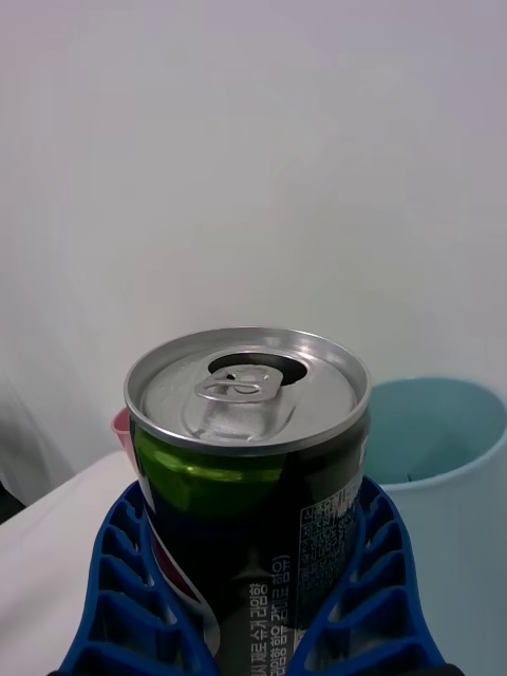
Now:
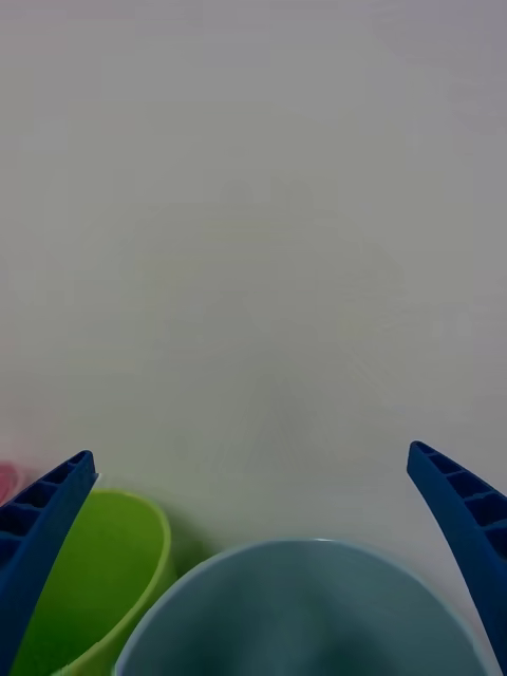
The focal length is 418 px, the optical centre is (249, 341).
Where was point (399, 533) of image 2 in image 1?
[471, 368]
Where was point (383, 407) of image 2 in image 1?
[447, 283]
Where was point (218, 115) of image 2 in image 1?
[324, 124]
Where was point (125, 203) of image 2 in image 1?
[273, 187]
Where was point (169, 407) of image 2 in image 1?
[312, 313]
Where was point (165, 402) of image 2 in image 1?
[310, 310]
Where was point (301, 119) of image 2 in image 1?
[374, 117]
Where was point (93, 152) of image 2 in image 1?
[251, 161]
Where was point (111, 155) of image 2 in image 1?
[262, 160]
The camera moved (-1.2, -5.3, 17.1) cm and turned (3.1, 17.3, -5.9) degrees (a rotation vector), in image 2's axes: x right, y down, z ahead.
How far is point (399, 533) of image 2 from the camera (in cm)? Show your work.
Match in image 1: (471, 368)
Lens distortion: small
Without the rotation = (471, 368) rotated by (-3.1, -17.3, 5.9) degrees = (324, 402)
Disparity in y = 402 − 533 = -131 px
Pixels from centre = 402 − 341 = 61 px
Depth = (focal length × move down − pixels from centre × move ahead) ÷ disparity = (418 × (-5.3) − 61 × 17.1) ÷ (-131) = (-2215.4 − 1043.1) ÷ (-131) = -3258.5 ÷ (-131) = 24.9 cm
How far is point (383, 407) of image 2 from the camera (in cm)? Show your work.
Match in image 1: (447, 283)
Lens distortion: small
Without the rotation = (447, 283) rotated by (-3.1, -17.3, 5.9) degrees = (311, 323)
Disparity in y = 323 − 407 = -84 px
Pixels from centre = 323 − 341 = -18 px
Depth = (focal length × move down − pixels from centre × move ahead) ÷ disparity = (418 × (-5.3) − (-18) × 17.1) ÷ (-84) = (-2215.4 − (-307.8)) ÷ (-84) = -1907.6 ÷ (-84) = 22.7 cm
